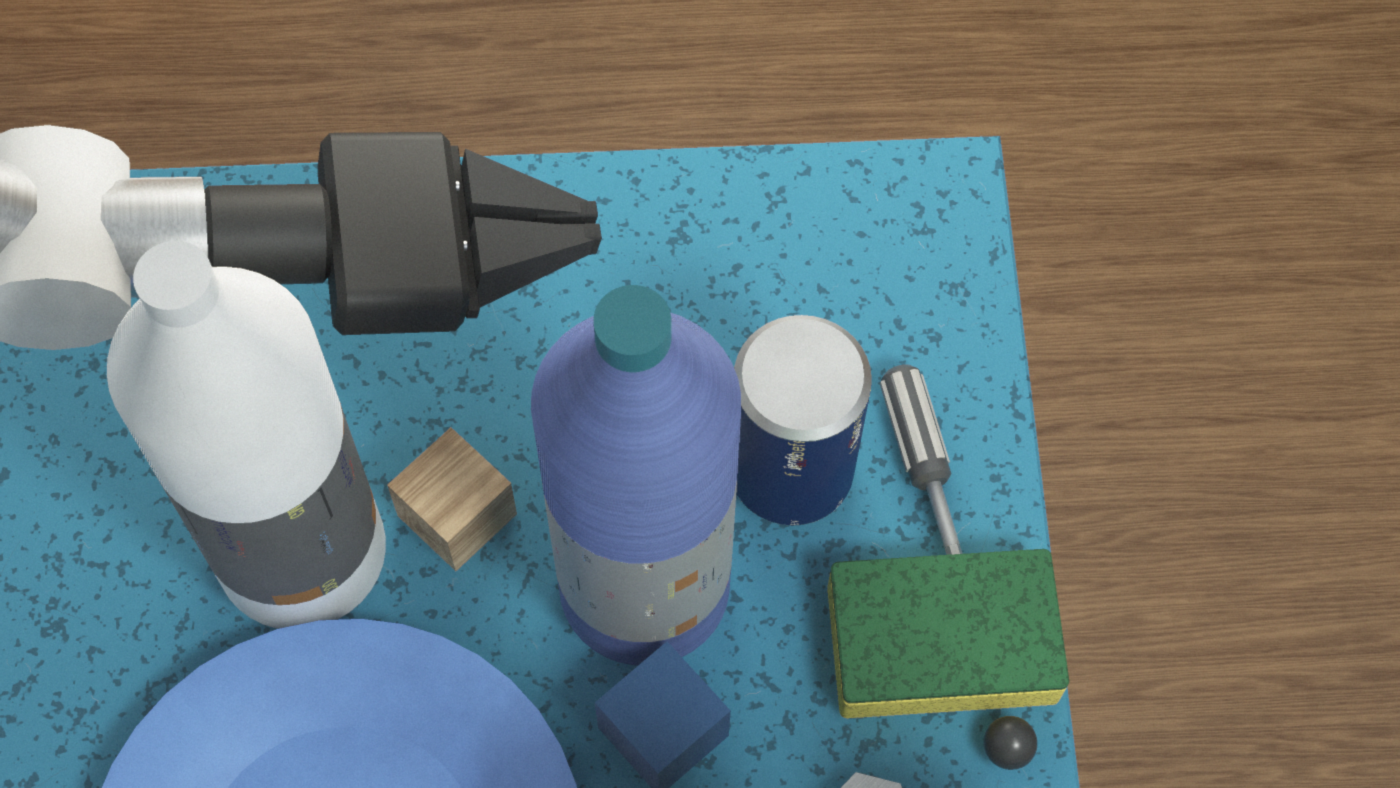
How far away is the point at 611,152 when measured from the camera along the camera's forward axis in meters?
1.22

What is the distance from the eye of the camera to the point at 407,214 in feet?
3.44

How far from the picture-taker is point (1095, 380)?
2062 millimetres

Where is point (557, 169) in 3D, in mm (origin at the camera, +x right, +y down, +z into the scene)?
(-80, -126, 1218)

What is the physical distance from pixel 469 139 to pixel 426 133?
110.2cm

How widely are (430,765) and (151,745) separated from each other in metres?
0.14

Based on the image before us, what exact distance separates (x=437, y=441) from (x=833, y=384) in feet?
0.69

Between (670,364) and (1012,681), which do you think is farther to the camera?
(1012,681)

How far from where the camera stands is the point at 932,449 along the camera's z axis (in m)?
1.13

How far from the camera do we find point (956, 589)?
1.08 metres

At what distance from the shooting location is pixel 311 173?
1.22 m

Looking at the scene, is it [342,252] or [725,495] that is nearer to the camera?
[725,495]

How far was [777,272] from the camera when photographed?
1.19 m

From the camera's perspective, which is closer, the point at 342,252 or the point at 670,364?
the point at 670,364

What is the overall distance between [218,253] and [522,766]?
0.29 m

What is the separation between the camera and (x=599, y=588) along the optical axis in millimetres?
1003

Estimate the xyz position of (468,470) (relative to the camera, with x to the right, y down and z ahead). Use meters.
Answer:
(-0.117, 0.039, 1.097)
